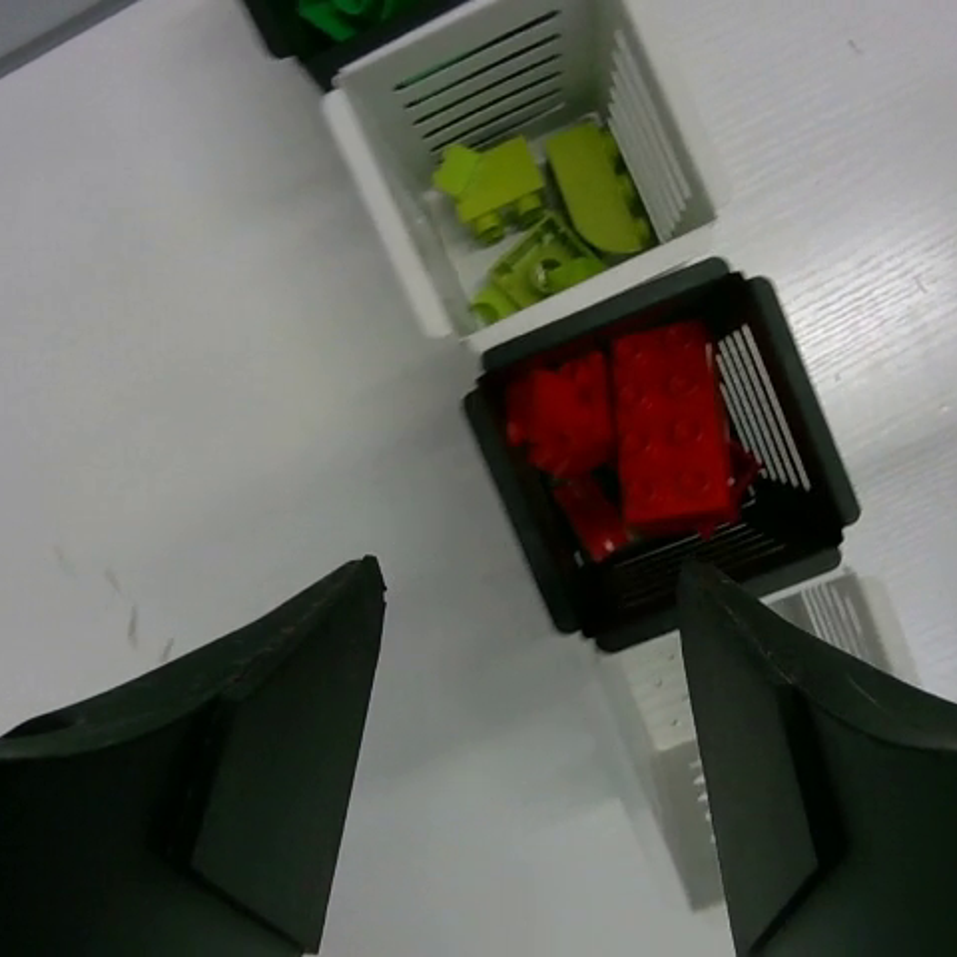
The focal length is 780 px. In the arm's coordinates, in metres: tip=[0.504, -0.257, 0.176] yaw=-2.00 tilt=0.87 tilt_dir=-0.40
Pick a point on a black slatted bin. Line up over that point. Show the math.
Black slatted bin: pixel (619, 599)
Where the gripper would land: (542, 549)
Gap right in the picture: about 0.021 m
Gap up in the picture: about -0.017 m
Picture right, in the arm's axes = (cos(yaw), sin(yaw)) = (cos(-2.00), sin(-2.00)) = (-0.416, -0.909)
Picture up, in the arm's axes = (-sin(yaw), cos(yaw)) = (0.909, -0.416)
Move = gap right * picture right + gap up * picture up = 0.021 * (-0.416, -0.909) + (-0.017) * (0.909, -0.416) = (-0.024, -0.012) m
Goal = tip + move = (0.504, -0.257) + (-0.024, -0.012) = (0.480, -0.269) m
Distance to move = sqrt((-0.024)^2 + (-0.012)^2) = 0.027 m
Already lined up (within 0.02 m)? 0.027 >= 0.02, so no
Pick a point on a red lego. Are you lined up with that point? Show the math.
Red lego: pixel (670, 417)
Where the gripper would land: (542, 549)
Gap right in the picture: about 0.038 m
Gap up in the picture: about 0.037 m
Picture right, in the arm's axes = (cos(yaw), sin(yaw)) = (cos(-2.00), sin(-2.00)) = (-0.416, -0.909)
Picture up, in the arm's axes = (-sin(yaw), cos(yaw)) = (0.909, -0.416)
Move = gap right * picture right + gap up * picture up = 0.038 * (-0.416, -0.909) + 0.037 * (0.909, -0.416) = (0.018, -0.050) m
Goal = tip + move = (0.504, -0.257) + (0.018, -0.050) = (0.522, -0.307) m
Distance to move = sqrt(0.018^2 + (-0.050)^2) = 0.053 m
Lined up (within 0.02 m)? 0.053 >= 0.02, so no
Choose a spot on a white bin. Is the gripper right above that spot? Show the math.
White bin: pixel (495, 70)
Where the gripper would land: (542, 549)
Gap right in the picture: about -0.014 m
Gap up in the picture: about 0.140 m
Picture right, in the arm's axes = (cos(yaw), sin(yaw)) = (cos(-2.00), sin(-2.00)) = (-0.416, -0.909)
Picture up, in the arm's axes = (-sin(yaw), cos(yaw)) = (0.909, -0.416)
Move = gap right * picture right + gap up * picture up = -0.014 * (-0.416, -0.909) + 0.140 * (0.909, -0.416) = (0.133, -0.046) m
Goal = tip + move = (0.504, -0.257) + (0.133, -0.046) = (0.637, -0.303) m
Distance to move = sqrt(0.133^2 + (-0.046)^2) = 0.141 m
Lined up (within 0.02 m)? 0.141 >= 0.02, so no
